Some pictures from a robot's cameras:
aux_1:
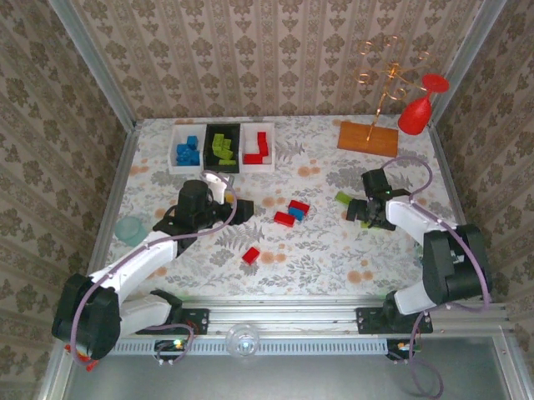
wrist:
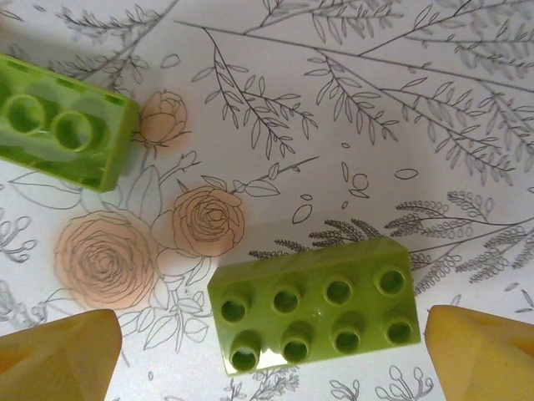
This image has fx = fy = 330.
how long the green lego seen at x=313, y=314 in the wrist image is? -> 6.2 centimetres
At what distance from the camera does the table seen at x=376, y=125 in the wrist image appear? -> 11.4 centimetres
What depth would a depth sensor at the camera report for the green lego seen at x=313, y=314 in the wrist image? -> 10.0 centimetres
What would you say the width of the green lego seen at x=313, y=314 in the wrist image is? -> 3.4 centimetres
